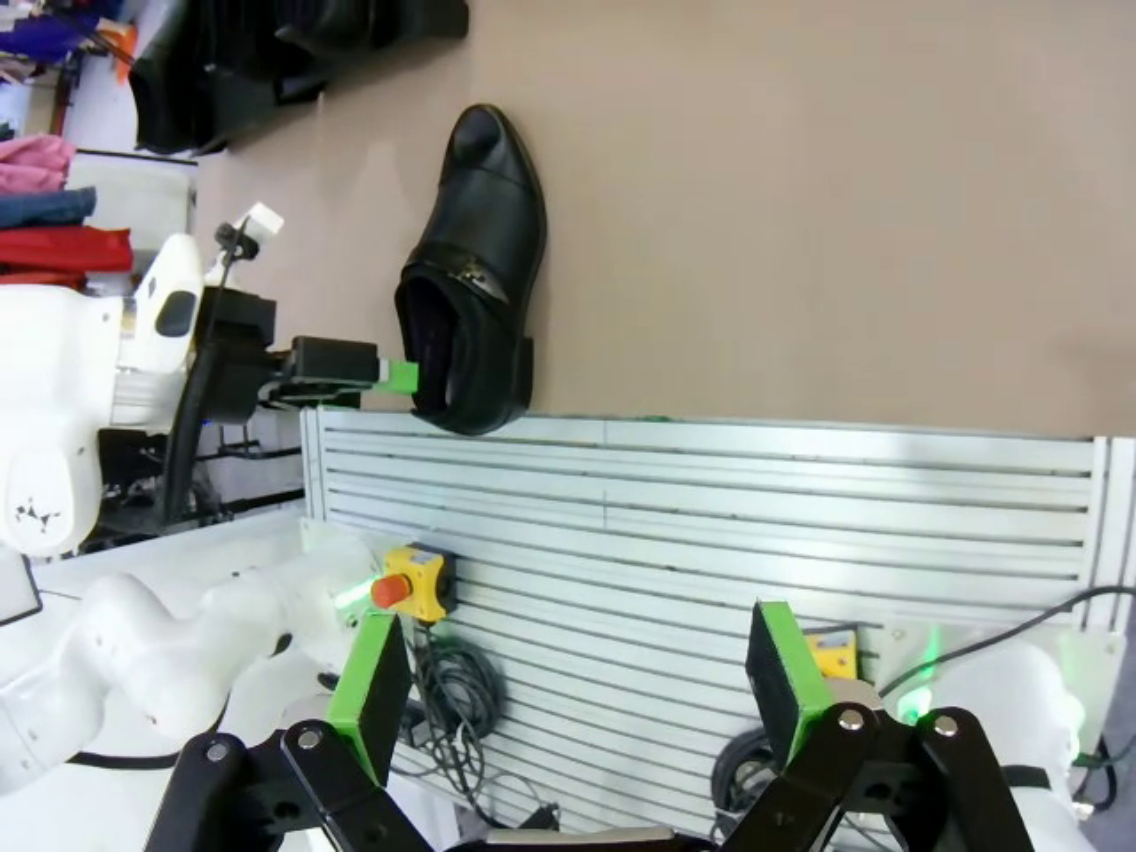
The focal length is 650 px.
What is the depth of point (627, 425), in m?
0.64
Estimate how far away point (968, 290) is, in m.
0.35
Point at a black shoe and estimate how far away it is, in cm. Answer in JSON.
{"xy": [464, 291], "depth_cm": 45.4}
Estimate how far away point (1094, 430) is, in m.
0.31
